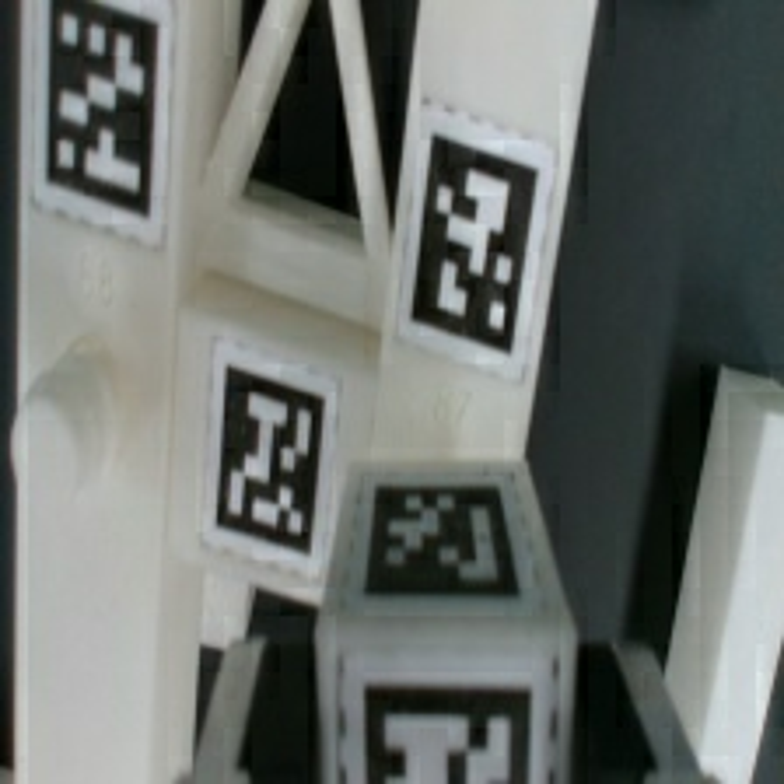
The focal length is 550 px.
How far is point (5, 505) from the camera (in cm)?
22.6
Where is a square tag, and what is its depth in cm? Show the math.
Location: (477, 225)
Edge pixels: (411, 233), (539, 251)
Apparent size = sqrt((539 - 411)**2 + (251 - 233)**2) = 129 px
Actual size ~ 2.4 cm
Distance = focal length * actual size / apparent size = 550 * 2.4 / 129 = 10.2 cm
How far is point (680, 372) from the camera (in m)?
0.208
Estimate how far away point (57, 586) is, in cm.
11.7
